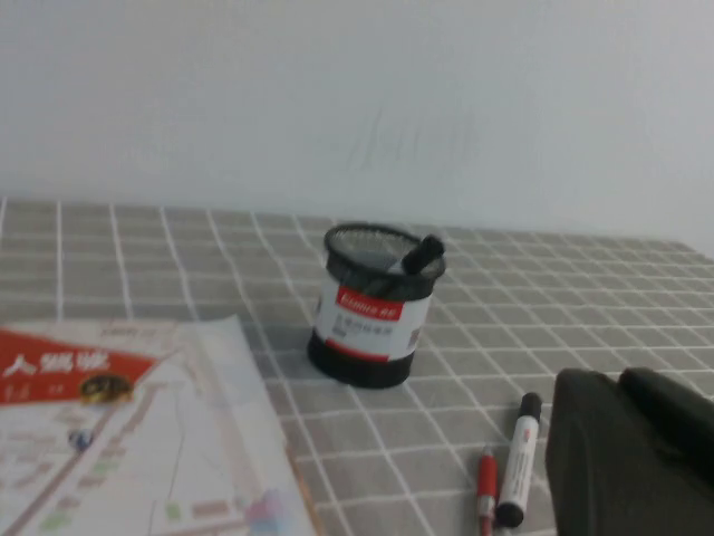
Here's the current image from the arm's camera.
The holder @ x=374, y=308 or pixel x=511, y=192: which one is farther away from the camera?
Pixel x=511, y=192.
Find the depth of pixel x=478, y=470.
About 0.433 meters.
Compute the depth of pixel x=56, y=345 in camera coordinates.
About 0.368 meters.
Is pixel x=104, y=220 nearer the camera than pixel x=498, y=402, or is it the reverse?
Pixel x=498, y=402.
